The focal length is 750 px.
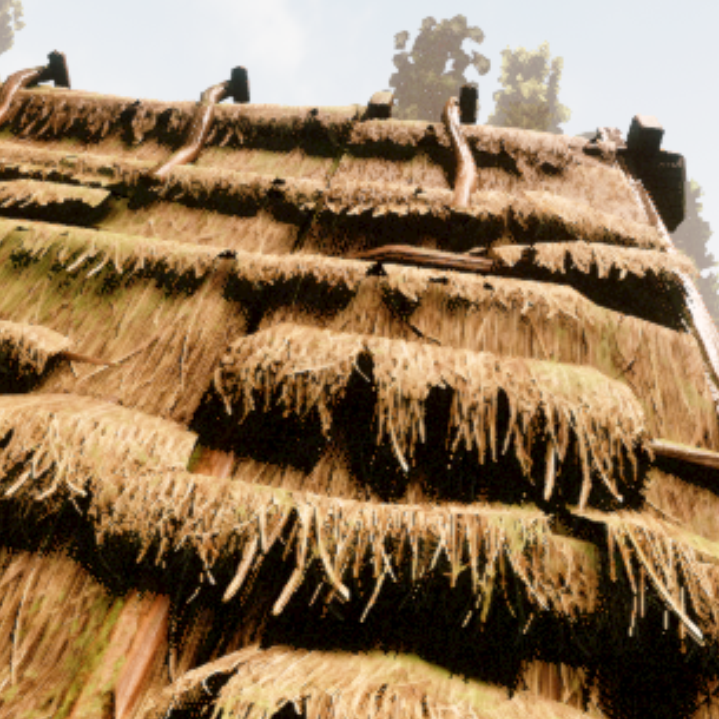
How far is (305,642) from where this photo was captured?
2362 mm

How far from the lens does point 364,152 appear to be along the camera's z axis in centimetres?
544

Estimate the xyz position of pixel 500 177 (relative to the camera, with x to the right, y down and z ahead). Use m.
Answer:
(1.00, -1.31, 5.24)

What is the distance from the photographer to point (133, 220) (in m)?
4.48

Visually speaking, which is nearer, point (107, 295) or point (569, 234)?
point (107, 295)

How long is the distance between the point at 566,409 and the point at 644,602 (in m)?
0.76

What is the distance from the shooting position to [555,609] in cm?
238

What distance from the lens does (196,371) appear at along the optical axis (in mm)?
3361

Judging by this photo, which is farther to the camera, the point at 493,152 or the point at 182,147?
the point at 493,152

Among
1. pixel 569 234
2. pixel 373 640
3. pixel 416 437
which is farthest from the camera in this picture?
pixel 569 234

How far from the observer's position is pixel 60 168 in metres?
4.75

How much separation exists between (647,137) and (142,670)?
4976 millimetres

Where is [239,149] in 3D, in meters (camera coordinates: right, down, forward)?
(-0.90, -1.58, 5.43)

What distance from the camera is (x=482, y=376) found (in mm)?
3109

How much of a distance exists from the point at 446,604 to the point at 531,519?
1.19 ft

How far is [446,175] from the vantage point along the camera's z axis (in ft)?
17.2

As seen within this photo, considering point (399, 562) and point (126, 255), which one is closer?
point (399, 562)

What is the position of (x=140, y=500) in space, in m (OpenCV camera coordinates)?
(-0.72, 0.43, 2.58)

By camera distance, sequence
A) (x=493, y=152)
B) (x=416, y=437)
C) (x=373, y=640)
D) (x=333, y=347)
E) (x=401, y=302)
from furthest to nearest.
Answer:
(x=493, y=152) > (x=401, y=302) > (x=333, y=347) > (x=416, y=437) > (x=373, y=640)

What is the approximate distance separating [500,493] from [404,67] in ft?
225

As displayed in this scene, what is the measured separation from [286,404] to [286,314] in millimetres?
718

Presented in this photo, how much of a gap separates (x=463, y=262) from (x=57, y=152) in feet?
9.43

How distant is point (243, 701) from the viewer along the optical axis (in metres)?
1.97
